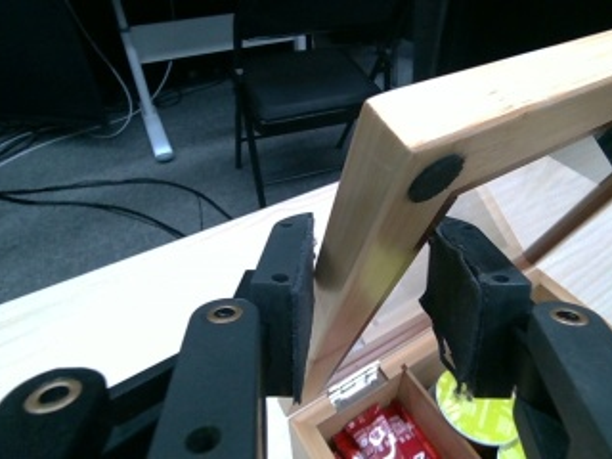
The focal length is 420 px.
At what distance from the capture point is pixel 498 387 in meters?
0.078

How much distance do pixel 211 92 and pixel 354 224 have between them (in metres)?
2.237

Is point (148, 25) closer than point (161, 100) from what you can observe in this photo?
Yes

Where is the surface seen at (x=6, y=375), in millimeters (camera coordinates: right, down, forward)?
(-241, 119, 354)

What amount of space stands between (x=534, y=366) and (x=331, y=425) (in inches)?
8.29

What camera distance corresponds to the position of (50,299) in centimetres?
41.0

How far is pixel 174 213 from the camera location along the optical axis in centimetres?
146.5

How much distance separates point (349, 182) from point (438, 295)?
0.038 metres

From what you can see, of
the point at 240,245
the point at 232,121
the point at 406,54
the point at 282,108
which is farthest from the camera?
the point at 406,54

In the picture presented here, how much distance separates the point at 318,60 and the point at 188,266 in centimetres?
110.0

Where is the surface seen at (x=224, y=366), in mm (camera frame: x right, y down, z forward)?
(-11, 19, 59)

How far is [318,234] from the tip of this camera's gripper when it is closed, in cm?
35.5

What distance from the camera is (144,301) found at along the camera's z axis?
0.405 meters

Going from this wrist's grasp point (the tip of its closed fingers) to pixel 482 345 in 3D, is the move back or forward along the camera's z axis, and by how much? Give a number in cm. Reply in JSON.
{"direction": "back", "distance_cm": 3.7}

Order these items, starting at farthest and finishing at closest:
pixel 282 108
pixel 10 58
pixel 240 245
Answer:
pixel 10 58
pixel 282 108
pixel 240 245

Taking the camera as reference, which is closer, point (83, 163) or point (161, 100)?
point (83, 163)

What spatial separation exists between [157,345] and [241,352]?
340 mm

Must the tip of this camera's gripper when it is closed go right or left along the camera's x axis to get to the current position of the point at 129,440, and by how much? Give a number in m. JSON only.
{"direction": "left", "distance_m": 0.044}

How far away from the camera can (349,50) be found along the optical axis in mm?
2511

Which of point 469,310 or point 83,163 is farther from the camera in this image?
point 83,163

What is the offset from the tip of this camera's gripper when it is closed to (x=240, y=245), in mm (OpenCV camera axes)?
(-89, 10, 345)

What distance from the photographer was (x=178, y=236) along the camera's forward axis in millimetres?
1375

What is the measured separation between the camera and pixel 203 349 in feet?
0.206

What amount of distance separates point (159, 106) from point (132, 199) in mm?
719

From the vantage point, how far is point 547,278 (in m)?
0.314

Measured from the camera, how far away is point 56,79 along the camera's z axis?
154.5 centimetres

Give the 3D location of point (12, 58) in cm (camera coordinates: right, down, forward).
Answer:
(-100.8, -59.1, 150.7)
